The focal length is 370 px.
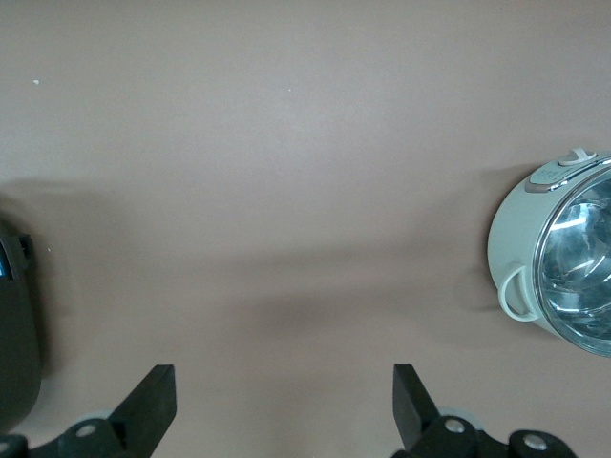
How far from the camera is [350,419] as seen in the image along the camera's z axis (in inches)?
23.64

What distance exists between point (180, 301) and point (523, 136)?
56.3cm

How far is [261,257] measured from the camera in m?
0.556

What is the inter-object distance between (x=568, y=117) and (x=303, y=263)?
0.435 meters

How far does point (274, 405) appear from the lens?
1.957 feet

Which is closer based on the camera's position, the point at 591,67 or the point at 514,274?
the point at 514,274

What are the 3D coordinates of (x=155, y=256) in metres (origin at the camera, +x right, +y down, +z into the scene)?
(-0.231, 0.035, 0.556)

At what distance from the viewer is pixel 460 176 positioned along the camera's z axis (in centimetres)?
53.7

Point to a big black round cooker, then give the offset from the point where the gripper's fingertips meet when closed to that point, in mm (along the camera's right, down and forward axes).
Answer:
[14,325], offset (-393, 65, 340)

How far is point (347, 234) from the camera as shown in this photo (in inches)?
21.67

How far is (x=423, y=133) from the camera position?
527mm

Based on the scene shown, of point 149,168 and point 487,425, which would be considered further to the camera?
point 487,425

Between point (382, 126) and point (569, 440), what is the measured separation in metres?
0.597

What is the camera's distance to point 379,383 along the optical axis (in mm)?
590

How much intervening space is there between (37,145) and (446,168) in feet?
1.942

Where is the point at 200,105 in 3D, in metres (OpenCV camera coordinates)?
(-0.153, -0.181, 0.521)

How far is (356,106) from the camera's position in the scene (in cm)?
52.1

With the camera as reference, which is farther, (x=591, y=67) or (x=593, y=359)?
(x=593, y=359)
